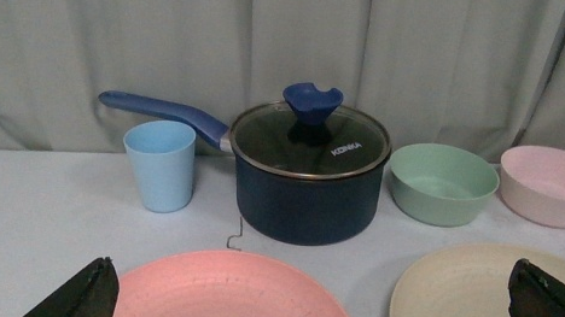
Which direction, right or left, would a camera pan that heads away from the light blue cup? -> right
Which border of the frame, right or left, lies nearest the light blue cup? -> left
